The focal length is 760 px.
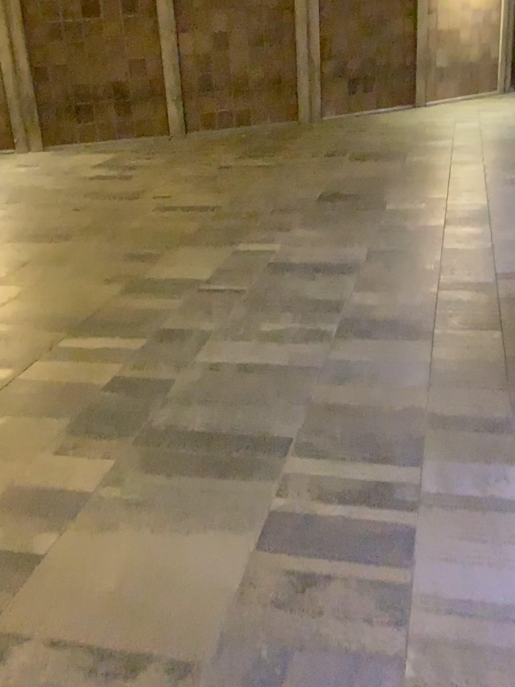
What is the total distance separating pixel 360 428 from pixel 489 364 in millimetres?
786

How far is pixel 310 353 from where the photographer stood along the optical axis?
11.5ft

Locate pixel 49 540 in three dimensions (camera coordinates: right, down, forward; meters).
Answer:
(-0.63, 0.60, 2.32)

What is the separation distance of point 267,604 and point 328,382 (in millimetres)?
1336

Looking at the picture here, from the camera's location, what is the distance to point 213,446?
2.80 m

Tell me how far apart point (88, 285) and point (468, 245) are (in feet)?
7.82

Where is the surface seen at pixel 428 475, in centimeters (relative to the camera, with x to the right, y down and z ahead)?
(56, 43, 253)

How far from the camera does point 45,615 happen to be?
2.02 meters

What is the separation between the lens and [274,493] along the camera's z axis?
2.50 m

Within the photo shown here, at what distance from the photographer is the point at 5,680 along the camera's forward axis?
1.83 m

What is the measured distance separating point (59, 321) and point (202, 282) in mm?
899

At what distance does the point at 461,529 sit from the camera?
2264mm

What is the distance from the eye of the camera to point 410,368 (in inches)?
129

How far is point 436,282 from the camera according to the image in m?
4.27

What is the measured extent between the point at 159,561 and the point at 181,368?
1340 millimetres

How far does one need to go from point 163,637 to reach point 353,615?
48cm

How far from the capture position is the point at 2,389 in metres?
3.33

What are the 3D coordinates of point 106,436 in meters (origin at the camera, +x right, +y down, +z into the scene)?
(-0.58, 0.35, 2.91)
